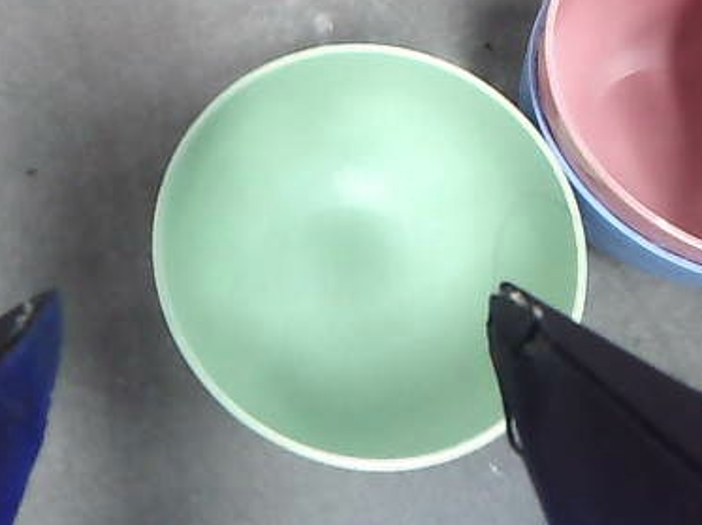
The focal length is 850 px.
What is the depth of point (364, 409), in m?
0.309
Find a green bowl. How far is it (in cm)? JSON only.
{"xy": [367, 256], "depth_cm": 36.2}
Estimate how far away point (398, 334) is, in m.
0.342
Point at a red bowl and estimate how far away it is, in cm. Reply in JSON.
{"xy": [697, 76], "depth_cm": 39.3}
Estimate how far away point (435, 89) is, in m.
0.331
